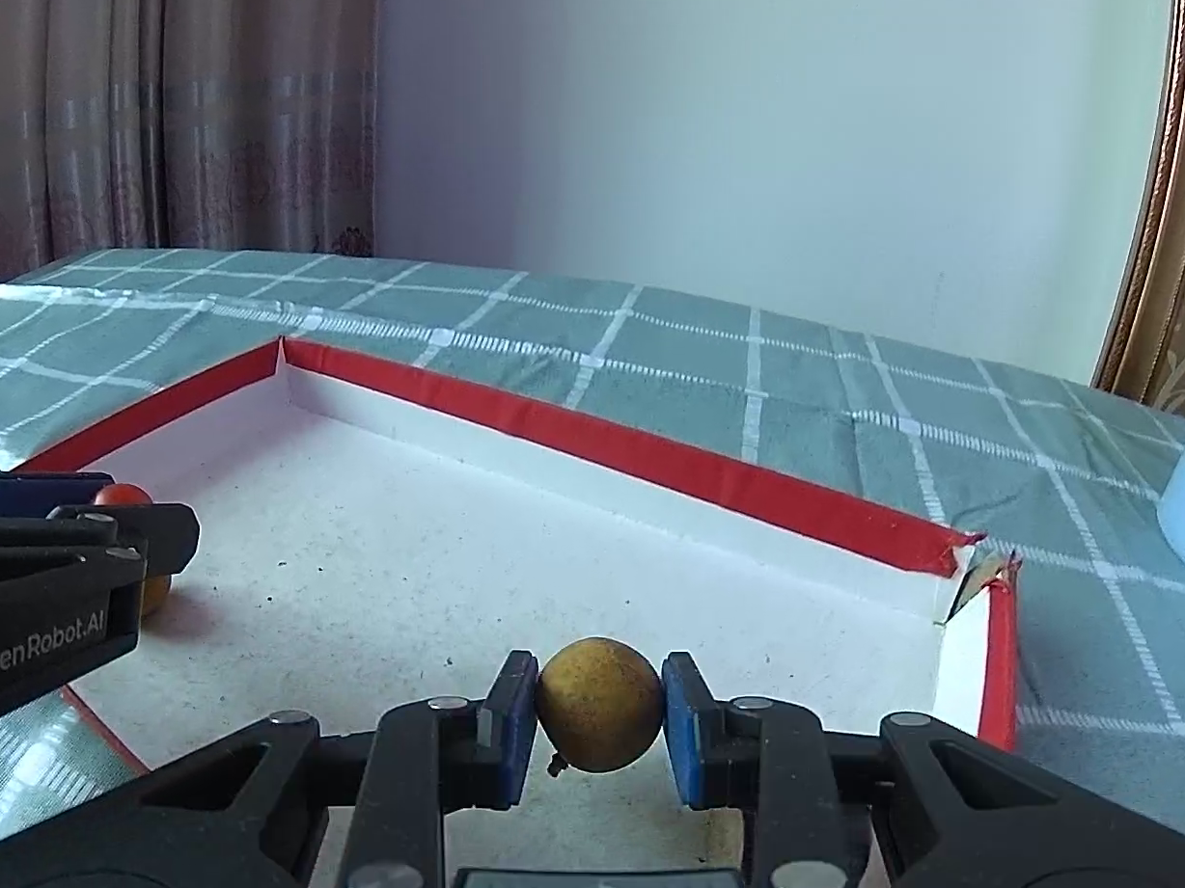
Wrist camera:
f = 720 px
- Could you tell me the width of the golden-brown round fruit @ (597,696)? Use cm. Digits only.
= 2.3
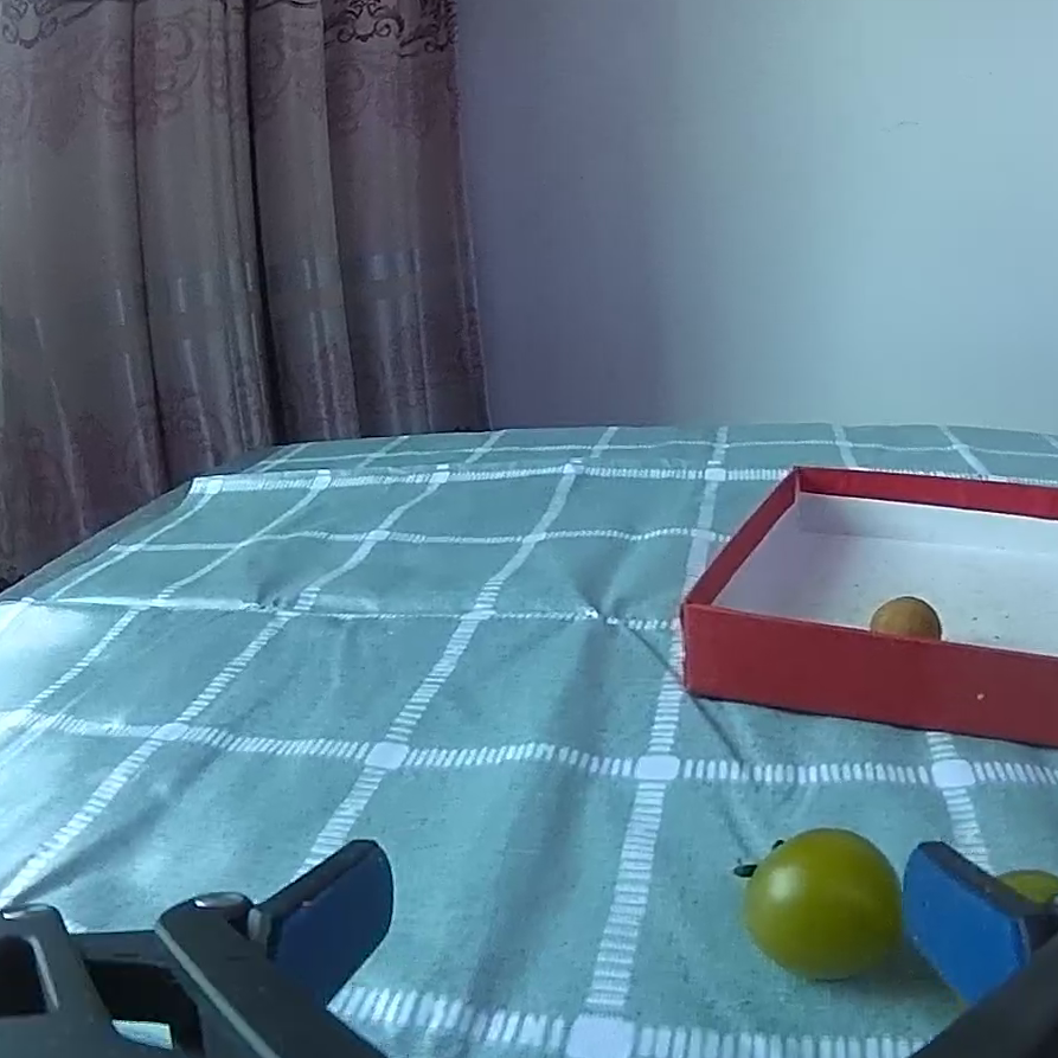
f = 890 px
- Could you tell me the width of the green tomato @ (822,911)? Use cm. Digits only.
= 3.3
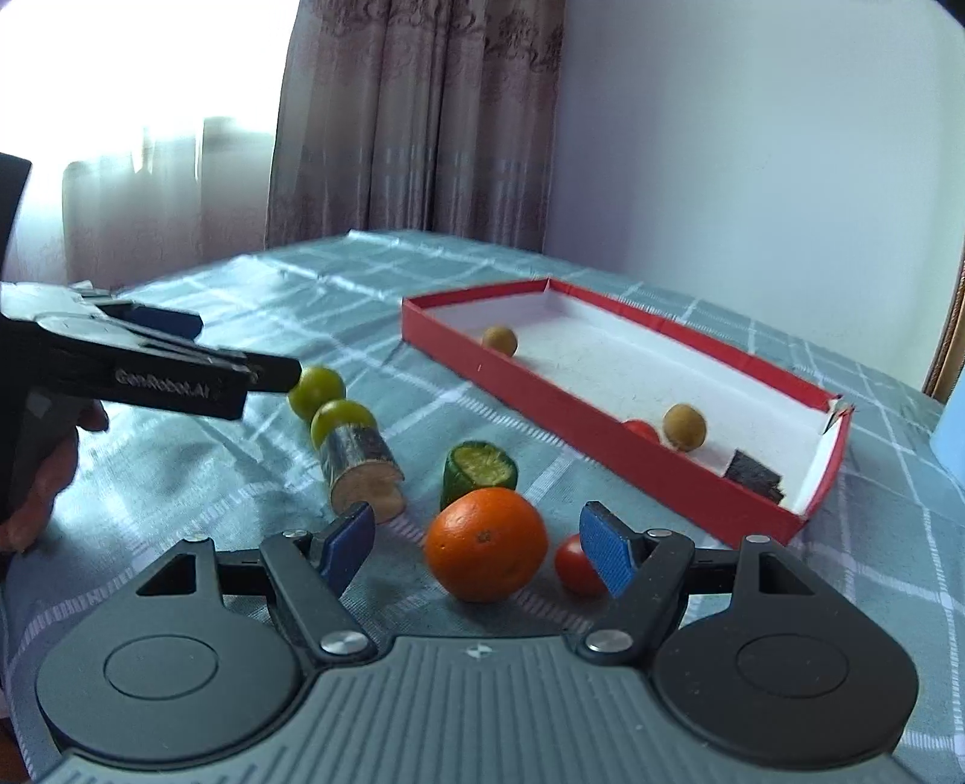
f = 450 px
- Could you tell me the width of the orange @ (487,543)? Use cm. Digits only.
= 4.2
